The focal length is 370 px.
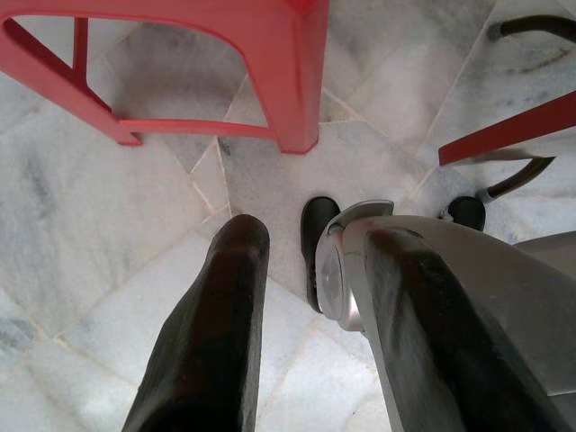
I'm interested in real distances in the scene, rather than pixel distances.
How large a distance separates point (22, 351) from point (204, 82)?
0.564 metres

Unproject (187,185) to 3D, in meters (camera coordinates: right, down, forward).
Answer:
(-0.174, -0.052, 0.624)

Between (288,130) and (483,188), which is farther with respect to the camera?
(483,188)

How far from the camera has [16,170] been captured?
617 millimetres

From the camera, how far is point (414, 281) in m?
0.070

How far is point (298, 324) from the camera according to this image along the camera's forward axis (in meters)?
0.638

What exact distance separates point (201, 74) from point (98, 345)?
50.1 cm

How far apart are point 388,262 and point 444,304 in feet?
0.063

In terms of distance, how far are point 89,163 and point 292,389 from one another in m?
0.521

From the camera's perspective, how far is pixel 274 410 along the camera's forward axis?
2.120 feet

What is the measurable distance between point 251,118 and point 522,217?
502 millimetres

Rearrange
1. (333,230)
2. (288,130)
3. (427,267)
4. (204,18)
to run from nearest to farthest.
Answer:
(427,267), (204,18), (333,230), (288,130)

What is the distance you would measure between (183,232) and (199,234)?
0.092 ft

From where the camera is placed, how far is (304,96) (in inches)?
13.43

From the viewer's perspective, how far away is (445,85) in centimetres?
62.1

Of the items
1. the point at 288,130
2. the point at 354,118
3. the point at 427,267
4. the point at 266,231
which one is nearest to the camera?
the point at 427,267

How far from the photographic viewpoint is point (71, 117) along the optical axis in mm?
607

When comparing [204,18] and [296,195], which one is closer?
[204,18]

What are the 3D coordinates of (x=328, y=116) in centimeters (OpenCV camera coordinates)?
(6.6, -16.8, 62.0)

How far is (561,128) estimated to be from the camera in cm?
22.4

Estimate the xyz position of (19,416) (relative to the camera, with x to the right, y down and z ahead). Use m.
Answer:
(-0.478, 0.353, 0.649)

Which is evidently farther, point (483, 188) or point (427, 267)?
point (483, 188)

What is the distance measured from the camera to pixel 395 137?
2.055 feet
